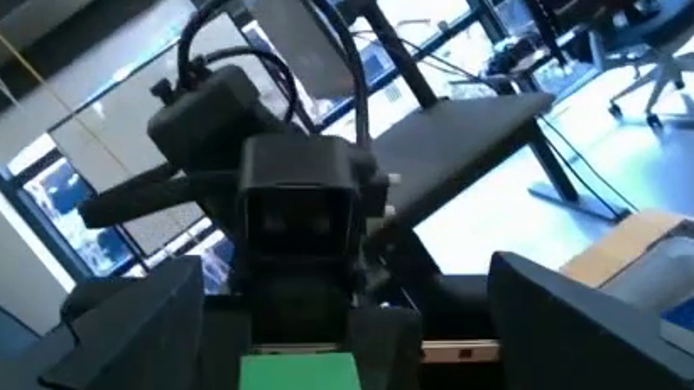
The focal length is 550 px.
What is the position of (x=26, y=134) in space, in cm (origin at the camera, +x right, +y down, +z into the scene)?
(-200.8, -38.0, 324.4)

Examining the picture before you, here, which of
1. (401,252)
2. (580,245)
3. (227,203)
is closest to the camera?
(227,203)

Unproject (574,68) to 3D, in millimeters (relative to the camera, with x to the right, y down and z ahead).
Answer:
(1417, -795, 3534)

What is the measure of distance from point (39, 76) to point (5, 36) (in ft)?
0.962

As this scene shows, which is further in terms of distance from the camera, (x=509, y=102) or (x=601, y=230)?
(x=601, y=230)

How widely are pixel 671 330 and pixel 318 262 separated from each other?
0.153 m

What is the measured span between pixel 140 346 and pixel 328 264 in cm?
14.8

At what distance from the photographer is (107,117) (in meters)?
3.112

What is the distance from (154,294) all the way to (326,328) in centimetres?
13.9

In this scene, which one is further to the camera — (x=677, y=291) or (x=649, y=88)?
(x=649, y=88)

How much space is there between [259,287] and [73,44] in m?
3.549

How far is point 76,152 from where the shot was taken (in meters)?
3.109

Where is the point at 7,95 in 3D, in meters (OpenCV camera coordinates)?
(-2.083, -0.611, 3.162)

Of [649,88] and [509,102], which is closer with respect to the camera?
[509,102]

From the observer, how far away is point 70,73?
322.5cm

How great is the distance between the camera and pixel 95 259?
3.448 metres

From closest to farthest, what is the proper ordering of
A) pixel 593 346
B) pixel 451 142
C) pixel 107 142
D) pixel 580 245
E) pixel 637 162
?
pixel 593 346 < pixel 451 142 < pixel 580 245 < pixel 637 162 < pixel 107 142

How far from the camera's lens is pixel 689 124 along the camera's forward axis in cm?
285.6

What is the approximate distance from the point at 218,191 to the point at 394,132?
1.212 m

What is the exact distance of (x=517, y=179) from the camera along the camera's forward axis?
11.120ft

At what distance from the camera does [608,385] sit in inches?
2.95

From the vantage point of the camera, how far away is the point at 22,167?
10.740ft

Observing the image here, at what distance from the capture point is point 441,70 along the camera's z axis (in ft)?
12.585
